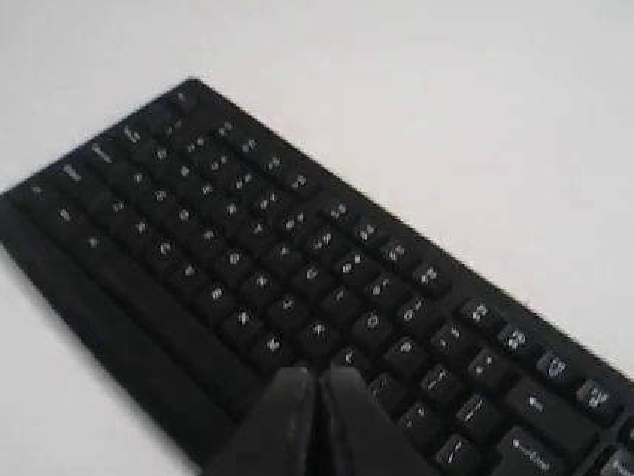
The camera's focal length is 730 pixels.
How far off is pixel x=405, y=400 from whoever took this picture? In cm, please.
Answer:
29.7cm
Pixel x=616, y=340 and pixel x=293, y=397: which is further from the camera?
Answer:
pixel x=616, y=340
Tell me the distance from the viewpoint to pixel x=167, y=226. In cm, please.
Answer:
35.6cm
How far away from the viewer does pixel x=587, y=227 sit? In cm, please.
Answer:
37.8cm
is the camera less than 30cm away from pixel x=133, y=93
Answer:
no
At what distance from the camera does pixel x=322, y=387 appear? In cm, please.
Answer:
10.7cm
